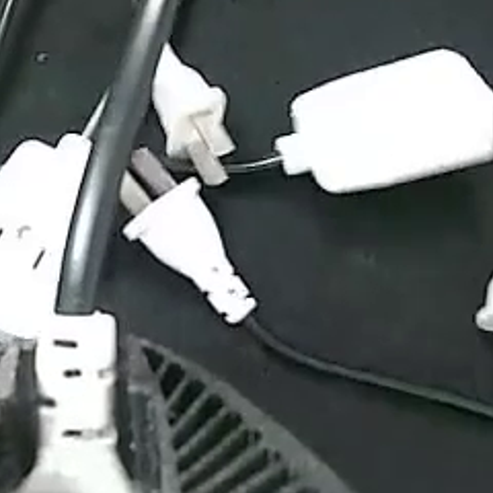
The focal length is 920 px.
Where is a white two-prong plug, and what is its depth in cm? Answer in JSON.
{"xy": [192, 105], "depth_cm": 25.2}
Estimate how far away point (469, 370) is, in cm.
25.1
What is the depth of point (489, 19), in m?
0.293
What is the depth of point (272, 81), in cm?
28.1
